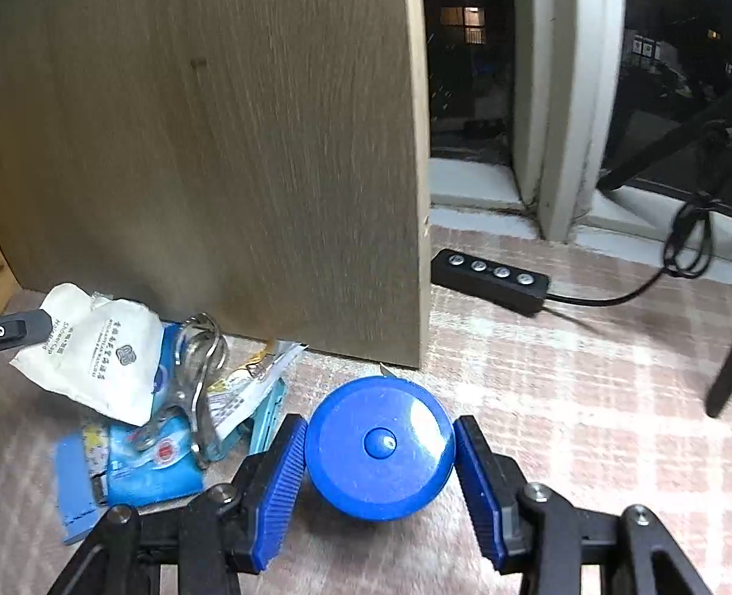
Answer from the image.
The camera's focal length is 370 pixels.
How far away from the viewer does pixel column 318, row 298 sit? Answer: About 170 mm.
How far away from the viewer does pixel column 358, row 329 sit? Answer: About 177 mm.
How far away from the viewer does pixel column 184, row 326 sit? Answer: About 210 mm.
